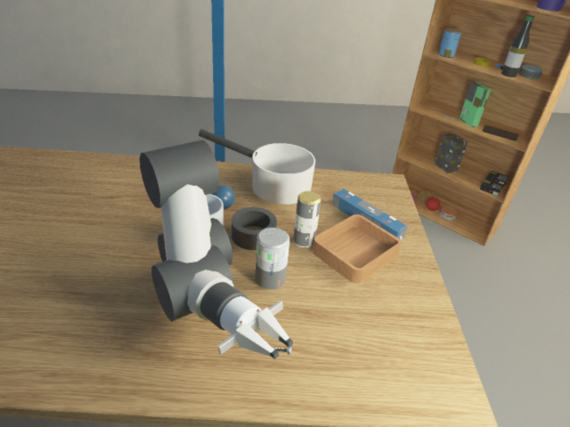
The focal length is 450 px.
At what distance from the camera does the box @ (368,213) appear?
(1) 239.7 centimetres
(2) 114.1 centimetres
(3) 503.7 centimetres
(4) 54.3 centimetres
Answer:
2
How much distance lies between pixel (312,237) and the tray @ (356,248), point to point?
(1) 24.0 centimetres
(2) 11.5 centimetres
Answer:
2
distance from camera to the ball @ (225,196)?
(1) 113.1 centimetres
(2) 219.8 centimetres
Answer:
1
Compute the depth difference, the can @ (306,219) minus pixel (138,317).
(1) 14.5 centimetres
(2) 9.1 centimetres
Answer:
1
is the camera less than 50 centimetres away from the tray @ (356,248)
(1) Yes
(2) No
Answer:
2
